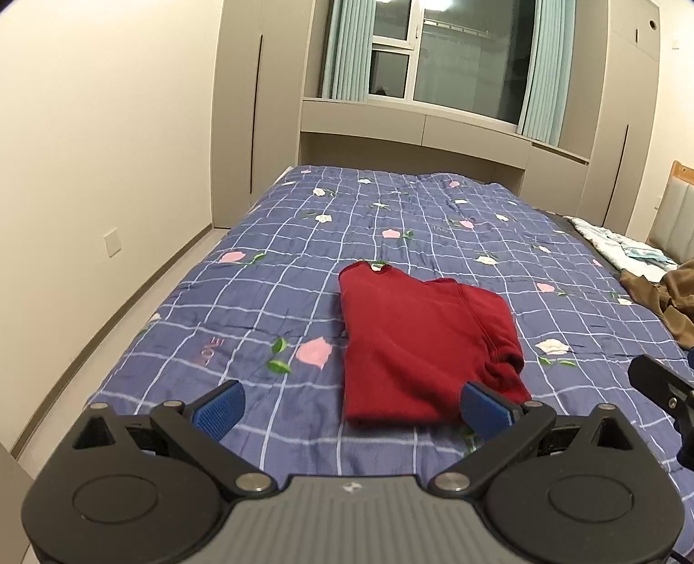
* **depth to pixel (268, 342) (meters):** 0.398
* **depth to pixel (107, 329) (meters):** 1.073
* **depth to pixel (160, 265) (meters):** 1.478
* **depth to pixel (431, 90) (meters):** 2.247
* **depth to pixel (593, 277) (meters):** 0.689
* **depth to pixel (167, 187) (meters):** 1.454
